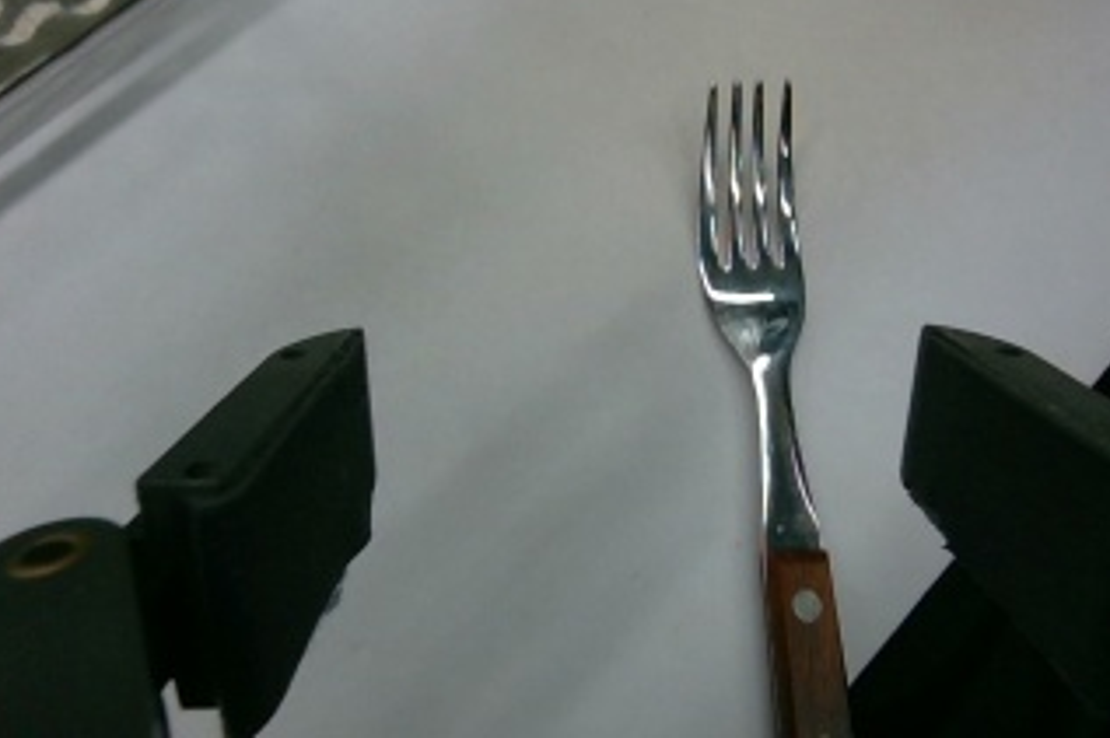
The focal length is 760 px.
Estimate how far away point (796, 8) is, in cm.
20.6
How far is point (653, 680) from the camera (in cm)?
15.4
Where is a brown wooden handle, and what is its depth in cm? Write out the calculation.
Position in the image: (810, 683)
Edge pixels: (773, 646), (839, 640)
Apparent size = sqrt((839 - 773)**2 + (646 - 640)**2) = 66 px
Actual size ~ 1.3 cm
Depth = focal length * actual size / apparent size = 760 * 1.3 / 66 = 15.0 cm
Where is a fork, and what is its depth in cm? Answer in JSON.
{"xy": [747, 232], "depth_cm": 18.5}
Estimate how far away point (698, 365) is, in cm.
17.5
